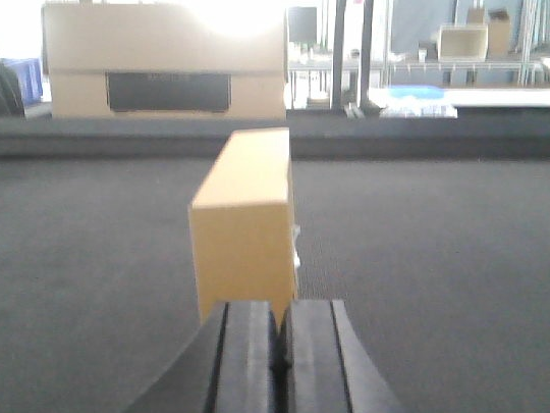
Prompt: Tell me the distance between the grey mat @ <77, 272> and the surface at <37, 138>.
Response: 58.5 cm

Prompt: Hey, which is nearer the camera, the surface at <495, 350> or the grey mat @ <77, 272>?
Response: the surface at <495, 350>

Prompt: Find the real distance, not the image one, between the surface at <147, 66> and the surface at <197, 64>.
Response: 9.9 cm

